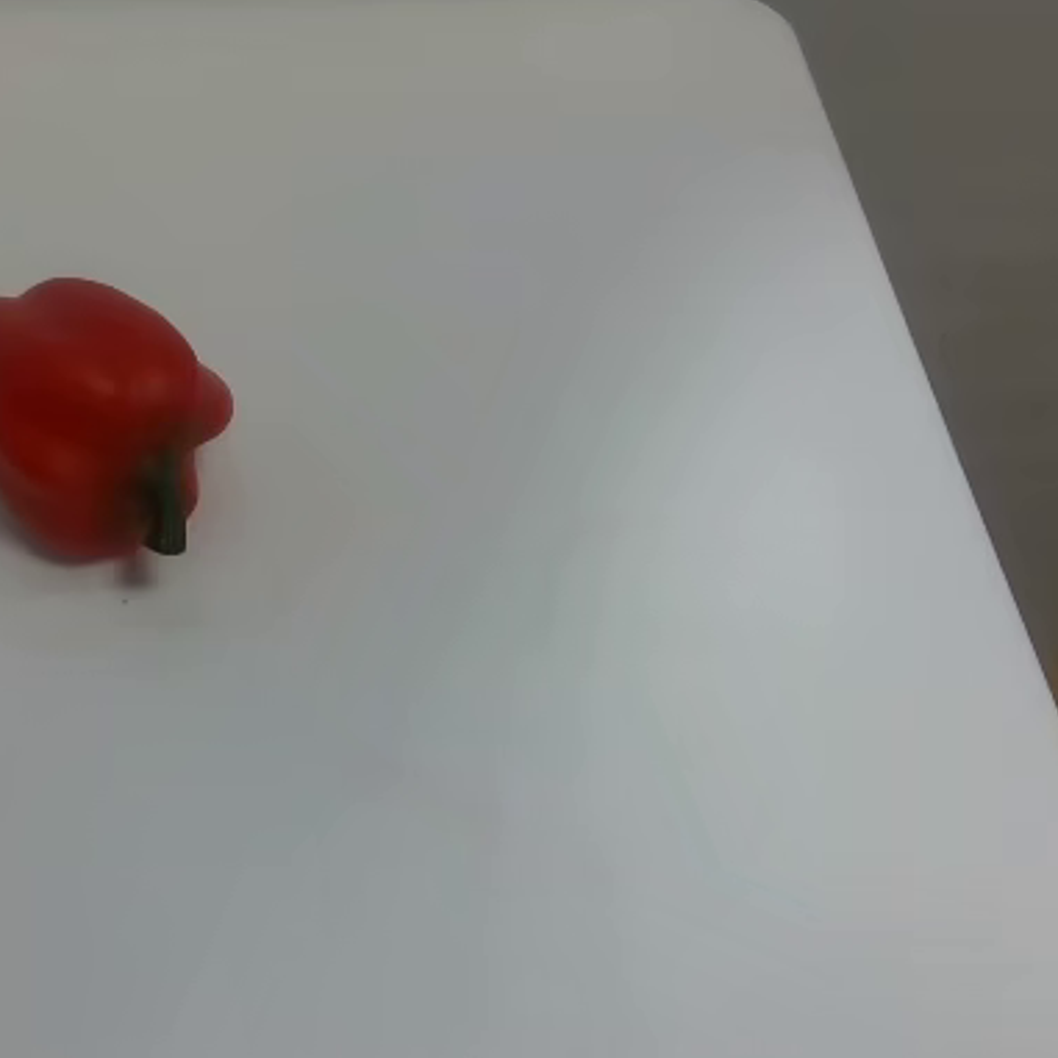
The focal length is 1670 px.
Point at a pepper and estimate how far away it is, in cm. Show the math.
Position in the image: (90, 395)
Edge pixels: (66, 278), (135, 547)
Span in pixels = √((135 − 66)² + (547 − 278)²) = 278 px
Physical span ≈ 7.2 cm
Depth = focal length × physical span / span in pixels = 1670 × 7.2 / 278 = 43.3 cm
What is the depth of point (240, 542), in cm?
43.7
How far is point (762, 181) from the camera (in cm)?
53.5
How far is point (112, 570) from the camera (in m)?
0.430
